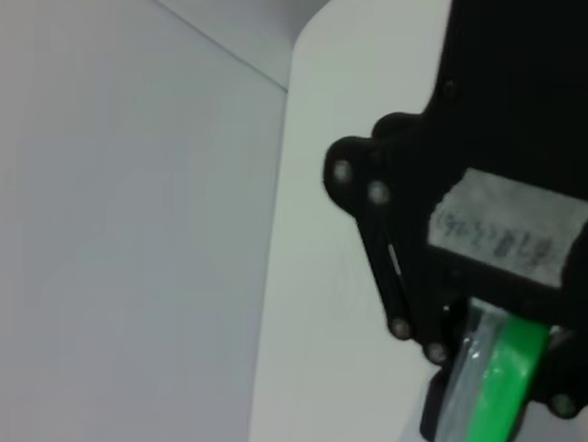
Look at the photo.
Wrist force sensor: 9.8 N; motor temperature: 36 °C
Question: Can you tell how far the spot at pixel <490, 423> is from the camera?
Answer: 0.117 m

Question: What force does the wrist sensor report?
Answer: 9.8 N

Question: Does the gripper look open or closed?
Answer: Hard to tell; its fingertips aren't clearly visible

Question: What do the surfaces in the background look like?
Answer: Plain, pale white and grey

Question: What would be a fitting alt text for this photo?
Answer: A blurry view of a black robot gripper with a bright green piece, against plain pale surfaces.

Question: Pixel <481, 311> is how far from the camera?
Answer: 0.125 m

